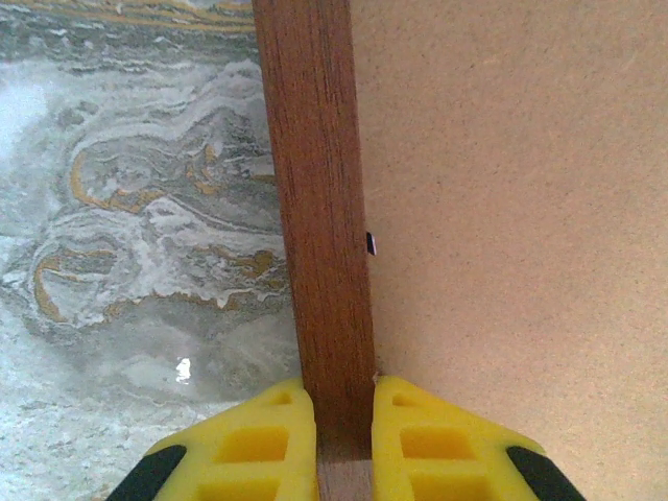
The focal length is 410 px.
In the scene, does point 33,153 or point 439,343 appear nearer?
point 33,153

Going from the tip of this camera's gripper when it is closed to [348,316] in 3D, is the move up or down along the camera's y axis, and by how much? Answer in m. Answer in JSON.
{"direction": "up", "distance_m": 0.022}

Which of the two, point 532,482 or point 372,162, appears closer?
point 532,482

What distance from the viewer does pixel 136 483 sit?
0.177 ft

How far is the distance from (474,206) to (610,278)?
1.60 inches

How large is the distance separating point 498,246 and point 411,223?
0.071 feet

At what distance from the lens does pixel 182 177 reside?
3.24 inches

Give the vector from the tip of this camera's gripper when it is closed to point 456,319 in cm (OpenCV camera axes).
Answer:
(2.7, -1.9, 0.5)

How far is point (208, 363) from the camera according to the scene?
0.311 ft

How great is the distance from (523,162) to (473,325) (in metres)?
0.039

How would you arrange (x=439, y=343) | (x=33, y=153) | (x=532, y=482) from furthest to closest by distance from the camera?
(x=439, y=343)
(x=33, y=153)
(x=532, y=482)

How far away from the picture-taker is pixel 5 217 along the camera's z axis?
0.263 ft

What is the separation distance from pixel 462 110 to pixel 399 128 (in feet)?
0.045

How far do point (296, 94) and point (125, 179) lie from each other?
39 millimetres

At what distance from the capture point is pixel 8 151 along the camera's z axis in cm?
7.7

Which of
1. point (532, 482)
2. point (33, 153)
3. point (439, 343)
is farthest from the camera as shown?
point (439, 343)

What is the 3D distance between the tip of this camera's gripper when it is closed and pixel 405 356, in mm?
19

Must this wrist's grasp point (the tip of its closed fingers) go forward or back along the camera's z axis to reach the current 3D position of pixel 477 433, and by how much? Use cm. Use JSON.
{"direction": "back", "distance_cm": 2.6}

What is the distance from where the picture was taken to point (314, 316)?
80 millimetres

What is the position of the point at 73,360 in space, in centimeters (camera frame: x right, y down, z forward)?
(-5.9, 2.4, 9.0)

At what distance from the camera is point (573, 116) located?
8.7cm

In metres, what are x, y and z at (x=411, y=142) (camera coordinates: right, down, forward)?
(0.015, -0.023, 0.085)

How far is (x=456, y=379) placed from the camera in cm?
10.3

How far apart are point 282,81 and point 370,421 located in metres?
0.070

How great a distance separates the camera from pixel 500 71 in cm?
8.3

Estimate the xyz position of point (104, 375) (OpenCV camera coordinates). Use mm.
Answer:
(-53, 28, 92)

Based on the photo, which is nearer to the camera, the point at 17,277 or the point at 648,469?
the point at 17,277
